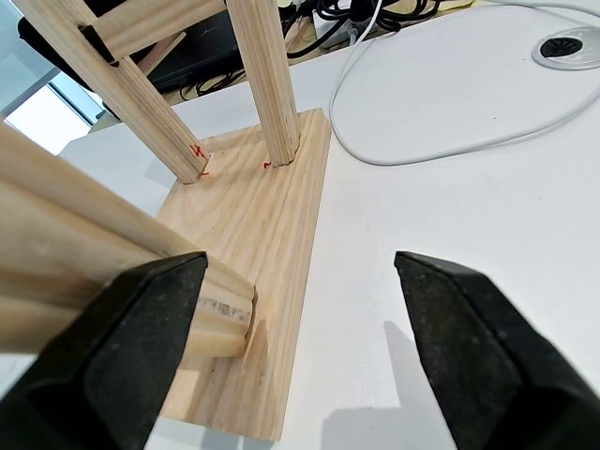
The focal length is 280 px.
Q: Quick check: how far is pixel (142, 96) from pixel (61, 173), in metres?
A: 0.19 metres.
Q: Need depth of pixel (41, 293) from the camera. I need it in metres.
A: 0.06 metres.
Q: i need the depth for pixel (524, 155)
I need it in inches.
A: 7 inches.
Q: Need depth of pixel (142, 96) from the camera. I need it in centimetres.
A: 21 centimetres.
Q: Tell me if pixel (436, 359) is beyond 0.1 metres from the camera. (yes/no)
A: No.
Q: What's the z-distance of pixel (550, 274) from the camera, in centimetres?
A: 14 centimetres.
